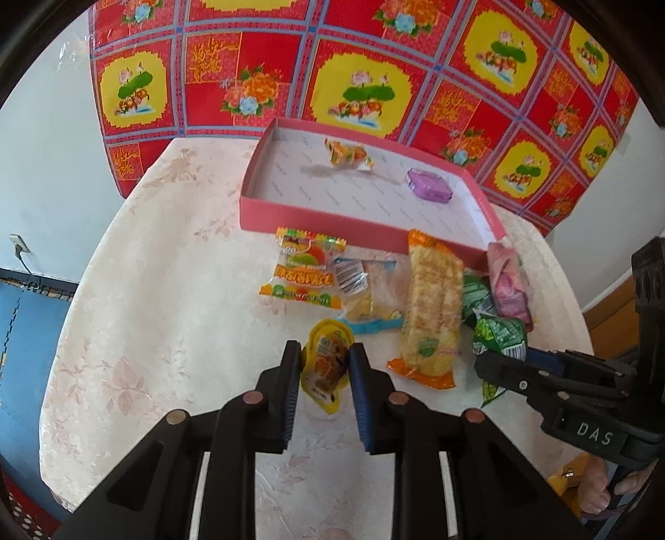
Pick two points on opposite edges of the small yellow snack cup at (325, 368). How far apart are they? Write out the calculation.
Actual size: about 4.2 cm
Endpoints: (320, 407), (332, 319)
Size in pixels = sqrt((332 - 320)^2 + (407 - 319)^2) = 89 px
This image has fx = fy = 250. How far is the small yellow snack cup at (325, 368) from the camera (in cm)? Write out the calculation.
Distance = focal length * actual size / size in pixels = 250 * 4.2 / 89 = 11.8 cm
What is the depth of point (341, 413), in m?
0.135
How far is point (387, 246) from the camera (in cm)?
20.6
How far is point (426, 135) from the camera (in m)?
0.275
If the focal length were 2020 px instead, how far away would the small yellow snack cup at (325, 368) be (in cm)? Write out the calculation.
Distance = focal length * actual size / size in pixels = 2020 * 4.2 / 89 = 95.3 cm
